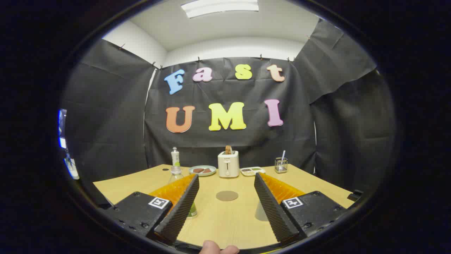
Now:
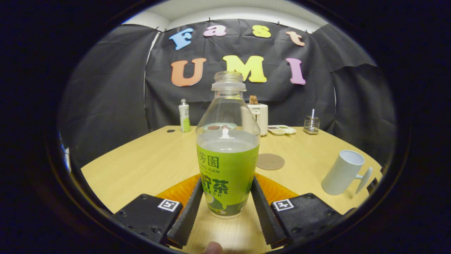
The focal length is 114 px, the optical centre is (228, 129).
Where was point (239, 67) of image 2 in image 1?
[222, 115]
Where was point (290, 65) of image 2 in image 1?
[268, 107]
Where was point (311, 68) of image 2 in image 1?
[290, 104]
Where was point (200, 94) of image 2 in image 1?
[189, 140]
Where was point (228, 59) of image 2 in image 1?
[213, 108]
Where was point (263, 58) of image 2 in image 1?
[243, 103]
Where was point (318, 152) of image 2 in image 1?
hidden
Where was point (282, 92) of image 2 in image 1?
[260, 136]
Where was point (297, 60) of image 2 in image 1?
[275, 101]
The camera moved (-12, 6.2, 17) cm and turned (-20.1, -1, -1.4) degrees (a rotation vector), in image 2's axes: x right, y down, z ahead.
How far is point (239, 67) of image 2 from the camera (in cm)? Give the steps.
Same point in image 1: (222, 115)
Lens distortion: too large to triangulate
Depth by eye ≈ 77.0 cm
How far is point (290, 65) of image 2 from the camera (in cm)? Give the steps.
Same point in image 1: (268, 107)
Lens distortion: too large to triangulate
Depth by eye ≈ 70.5 cm
